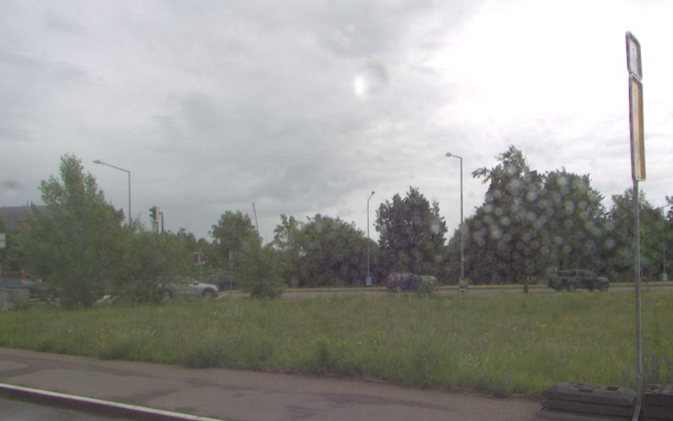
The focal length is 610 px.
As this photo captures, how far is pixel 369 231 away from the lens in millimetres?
68762

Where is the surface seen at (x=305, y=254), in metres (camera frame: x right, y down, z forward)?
(-3.59, 5.09, 73.36)

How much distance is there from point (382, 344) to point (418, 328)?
510 cm

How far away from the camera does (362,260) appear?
2875 inches

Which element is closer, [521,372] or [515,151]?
[521,372]

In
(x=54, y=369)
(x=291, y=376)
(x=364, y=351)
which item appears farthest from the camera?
(x=54, y=369)

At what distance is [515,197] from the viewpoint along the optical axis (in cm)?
4306

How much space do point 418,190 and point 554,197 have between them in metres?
27.1

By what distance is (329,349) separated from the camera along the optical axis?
867 centimetres

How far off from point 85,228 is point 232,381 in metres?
19.3

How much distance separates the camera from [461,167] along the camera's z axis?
142 feet

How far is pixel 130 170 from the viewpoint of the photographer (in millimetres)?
51981

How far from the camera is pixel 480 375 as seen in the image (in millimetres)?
7350

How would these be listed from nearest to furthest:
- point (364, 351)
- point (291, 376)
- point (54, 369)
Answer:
point (291, 376) → point (364, 351) → point (54, 369)

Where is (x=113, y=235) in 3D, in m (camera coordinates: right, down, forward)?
(-9.24, 1.07, 26.29)

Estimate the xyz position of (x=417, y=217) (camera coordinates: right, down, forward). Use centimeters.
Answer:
(892, 75, 6629)

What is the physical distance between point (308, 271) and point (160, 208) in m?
30.7

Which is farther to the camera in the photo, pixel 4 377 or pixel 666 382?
pixel 4 377

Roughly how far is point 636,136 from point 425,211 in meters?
62.1

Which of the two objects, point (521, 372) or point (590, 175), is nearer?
point (521, 372)

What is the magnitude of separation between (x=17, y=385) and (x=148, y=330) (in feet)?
12.2

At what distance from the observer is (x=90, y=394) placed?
7.84m

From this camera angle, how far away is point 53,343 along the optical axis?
40.1 ft
